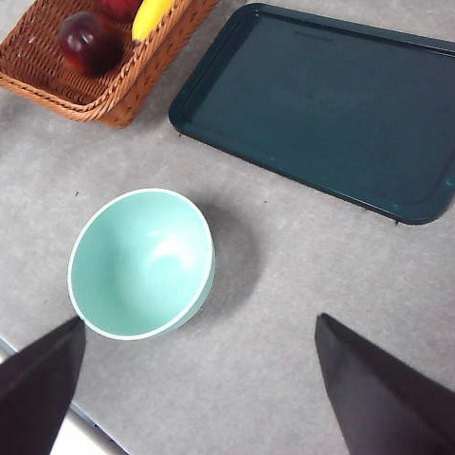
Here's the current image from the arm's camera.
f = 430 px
Which way should the plum slide to reach the nearer side edge of the photo, left or right?
left

Which edge of the image, left or right, is the gripper closer to than the plum is?
right

Moving the dark tray at pixel (335, 105) which way, right or left, would make it more off-centre in the picture?
right

